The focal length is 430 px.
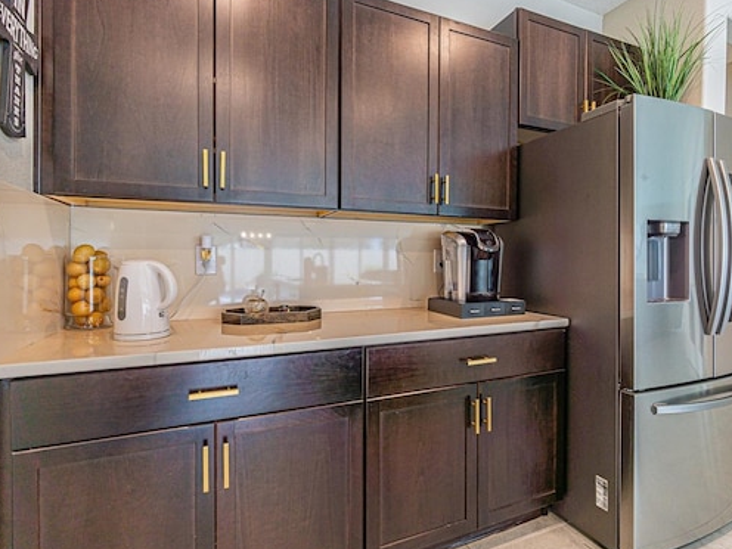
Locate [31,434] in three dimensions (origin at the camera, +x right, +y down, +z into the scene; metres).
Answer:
(-0.85, 0.41, 1.19)

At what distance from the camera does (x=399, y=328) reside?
5.34ft

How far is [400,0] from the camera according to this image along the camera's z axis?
2220mm

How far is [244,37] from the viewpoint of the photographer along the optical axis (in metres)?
1.63

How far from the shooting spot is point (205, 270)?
6.30 feet

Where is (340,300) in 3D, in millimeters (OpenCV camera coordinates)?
(-119, 127, 2149)

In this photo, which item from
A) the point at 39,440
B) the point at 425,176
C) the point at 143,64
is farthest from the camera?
the point at 425,176

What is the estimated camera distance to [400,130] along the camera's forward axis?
188 cm

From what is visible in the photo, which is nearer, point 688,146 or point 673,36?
point 688,146

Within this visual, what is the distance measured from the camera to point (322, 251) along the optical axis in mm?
2114

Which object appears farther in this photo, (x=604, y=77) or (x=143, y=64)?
(x=604, y=77)

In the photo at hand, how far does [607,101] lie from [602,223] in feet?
3.59

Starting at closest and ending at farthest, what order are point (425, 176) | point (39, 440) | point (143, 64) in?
1. point (39, 440)
2. point (143, 64)
3. point (425, 176)

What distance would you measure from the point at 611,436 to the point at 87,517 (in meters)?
1.74

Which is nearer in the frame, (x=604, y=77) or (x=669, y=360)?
(x=669, y=360)

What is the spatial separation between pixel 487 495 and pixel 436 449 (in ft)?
1.10

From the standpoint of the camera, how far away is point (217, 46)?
160 cm

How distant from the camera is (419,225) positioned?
2300 millimetres

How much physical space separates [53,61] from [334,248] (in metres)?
1.21

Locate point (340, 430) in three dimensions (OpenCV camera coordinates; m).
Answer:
(-0.08, 0.53, 1.47)

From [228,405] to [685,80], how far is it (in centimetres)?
247

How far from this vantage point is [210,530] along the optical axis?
1340 millimetres

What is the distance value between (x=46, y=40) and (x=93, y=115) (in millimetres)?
250
